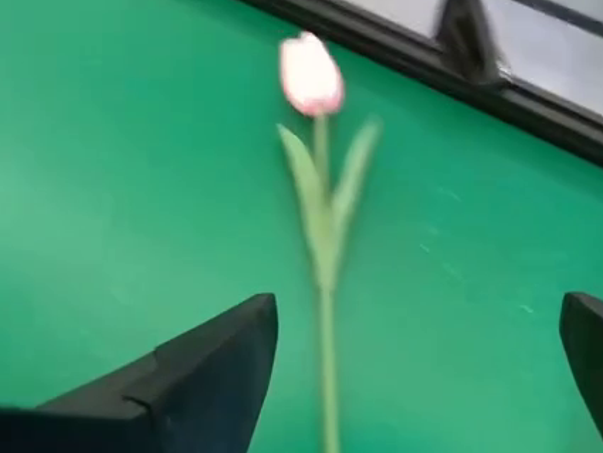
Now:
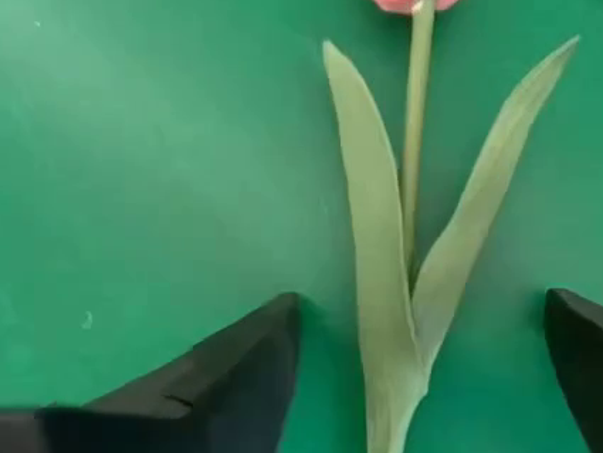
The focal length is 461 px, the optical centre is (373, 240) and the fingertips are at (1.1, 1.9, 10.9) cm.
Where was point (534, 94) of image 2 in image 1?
[367, 143]
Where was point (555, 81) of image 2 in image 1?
[376, 139]
